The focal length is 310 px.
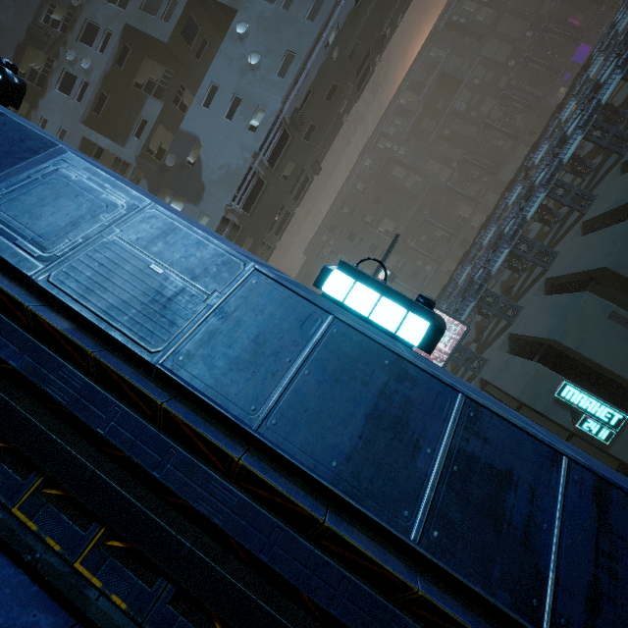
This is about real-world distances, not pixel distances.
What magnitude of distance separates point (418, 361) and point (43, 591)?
257 cm

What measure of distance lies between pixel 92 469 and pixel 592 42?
182 ft

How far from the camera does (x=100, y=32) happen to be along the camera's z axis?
58.1ft

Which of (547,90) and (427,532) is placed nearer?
(427,532)

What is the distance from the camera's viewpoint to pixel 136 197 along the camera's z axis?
2.37 metres

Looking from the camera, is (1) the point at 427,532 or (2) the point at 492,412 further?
(2) the point at 492,412

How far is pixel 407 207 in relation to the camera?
37281 millimetres

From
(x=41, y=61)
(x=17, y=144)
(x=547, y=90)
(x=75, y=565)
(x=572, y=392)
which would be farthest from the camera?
(x=547, y=90)

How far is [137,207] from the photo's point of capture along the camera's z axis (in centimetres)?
232

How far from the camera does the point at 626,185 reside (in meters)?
12.7

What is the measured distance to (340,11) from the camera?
1609 centimetres

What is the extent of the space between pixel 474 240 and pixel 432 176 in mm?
18599

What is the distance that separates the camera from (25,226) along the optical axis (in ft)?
6.84

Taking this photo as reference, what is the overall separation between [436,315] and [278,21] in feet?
64.9

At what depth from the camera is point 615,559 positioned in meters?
1.61

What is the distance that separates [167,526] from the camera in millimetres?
1666

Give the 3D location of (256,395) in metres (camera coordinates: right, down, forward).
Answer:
(-0.32, 0.46, 1.75)

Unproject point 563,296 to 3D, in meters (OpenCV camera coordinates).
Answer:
(9.83, -0.68, 12.36)

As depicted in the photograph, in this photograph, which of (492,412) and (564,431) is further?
(564,431)

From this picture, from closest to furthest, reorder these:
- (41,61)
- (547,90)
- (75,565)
(75,565)
(41,61)
(547,90)

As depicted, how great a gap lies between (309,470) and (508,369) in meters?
14.2

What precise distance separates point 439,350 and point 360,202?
1110 inches

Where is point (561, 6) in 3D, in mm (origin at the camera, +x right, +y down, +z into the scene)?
(27987, -34748, 35469)
